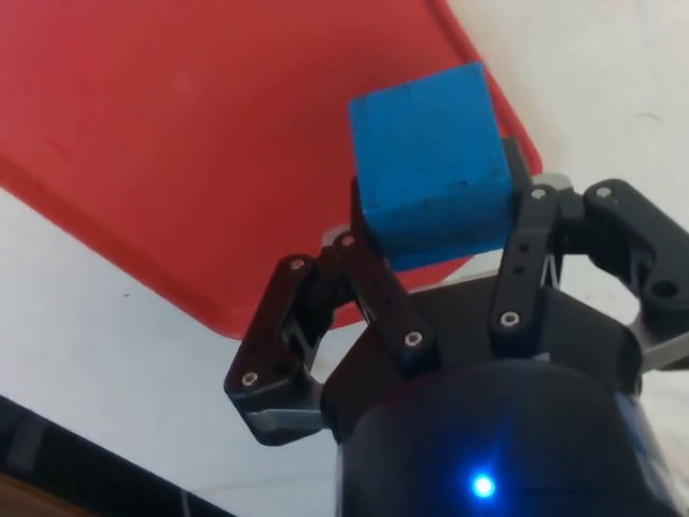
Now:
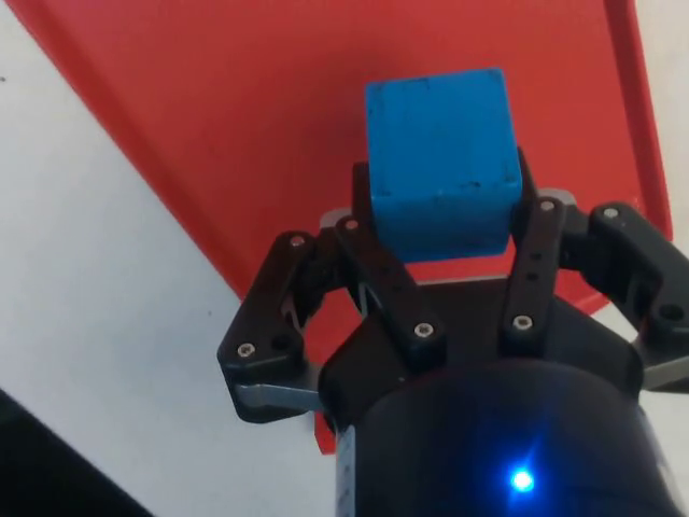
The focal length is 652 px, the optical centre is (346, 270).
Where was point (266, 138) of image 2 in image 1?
[104, 129]
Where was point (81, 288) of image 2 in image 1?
out of view
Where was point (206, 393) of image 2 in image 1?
[152, 366]
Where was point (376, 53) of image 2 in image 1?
[174, 31]
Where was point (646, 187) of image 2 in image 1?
[500, 116]
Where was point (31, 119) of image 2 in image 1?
out of view
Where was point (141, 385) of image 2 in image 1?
[90, 365]
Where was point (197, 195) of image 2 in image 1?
[64, 192]
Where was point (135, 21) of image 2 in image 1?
out of view
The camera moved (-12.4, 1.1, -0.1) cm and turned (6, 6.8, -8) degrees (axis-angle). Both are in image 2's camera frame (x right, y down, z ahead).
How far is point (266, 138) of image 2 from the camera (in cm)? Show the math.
Same point in image 1: (104, 129)
Lens distortion: small
Corrected for the turn = (104, 129) rotated by (-6, -6.8, 8) degrees = (36, 155)
Shift in x = 36 - 266 = -230 px
Pixels from centre = 36 - 346 = -310 px
Depth = (focal length * move right - pixels from centre * move ahead) / shift = (652 * (-12.4) - (-310) * (-0.1)) / (-230) = (-8084.8 - 31) / (-230) = -8115.8 / (-230) = 35.3 cm
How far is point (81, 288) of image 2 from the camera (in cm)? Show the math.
Same point in image 1: out of view, so can't triangulate
Depth ≈ 42.5 cm
